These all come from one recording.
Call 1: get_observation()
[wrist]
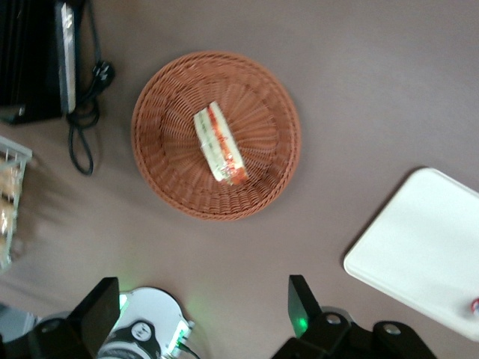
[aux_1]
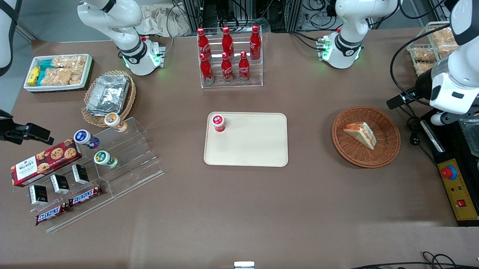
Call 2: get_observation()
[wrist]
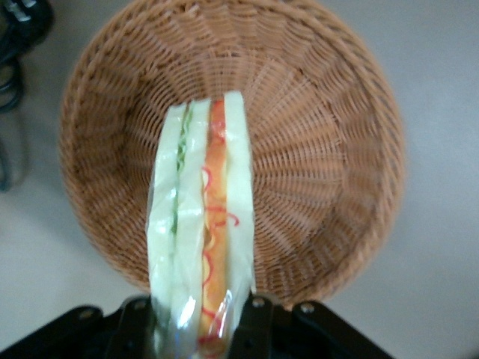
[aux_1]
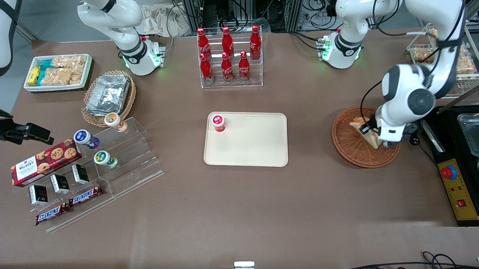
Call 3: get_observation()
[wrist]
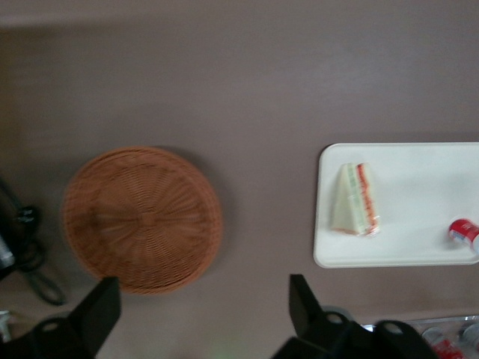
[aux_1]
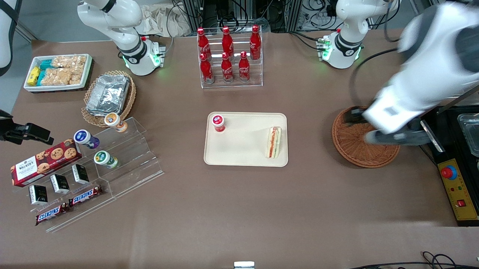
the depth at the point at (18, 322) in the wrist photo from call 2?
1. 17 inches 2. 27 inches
1
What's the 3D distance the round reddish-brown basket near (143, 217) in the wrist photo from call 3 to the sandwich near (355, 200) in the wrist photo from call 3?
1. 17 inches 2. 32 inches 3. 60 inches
1
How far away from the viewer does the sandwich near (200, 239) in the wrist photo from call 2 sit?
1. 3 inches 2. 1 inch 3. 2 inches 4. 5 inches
4
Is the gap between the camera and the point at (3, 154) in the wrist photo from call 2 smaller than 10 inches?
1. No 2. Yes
1
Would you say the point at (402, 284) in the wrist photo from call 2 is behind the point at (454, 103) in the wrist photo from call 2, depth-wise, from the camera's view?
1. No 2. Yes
2
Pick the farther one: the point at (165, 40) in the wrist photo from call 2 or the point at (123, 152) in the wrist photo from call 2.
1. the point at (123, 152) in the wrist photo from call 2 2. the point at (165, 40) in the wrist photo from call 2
1
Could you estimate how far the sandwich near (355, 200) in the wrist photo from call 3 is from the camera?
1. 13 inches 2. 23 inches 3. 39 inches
2
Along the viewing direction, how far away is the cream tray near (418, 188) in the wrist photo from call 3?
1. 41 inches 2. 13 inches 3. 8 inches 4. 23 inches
4
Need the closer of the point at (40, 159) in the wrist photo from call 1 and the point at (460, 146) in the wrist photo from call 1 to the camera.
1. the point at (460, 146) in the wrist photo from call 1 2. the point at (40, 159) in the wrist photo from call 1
1
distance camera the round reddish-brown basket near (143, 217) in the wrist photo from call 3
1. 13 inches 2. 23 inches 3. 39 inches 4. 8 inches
2
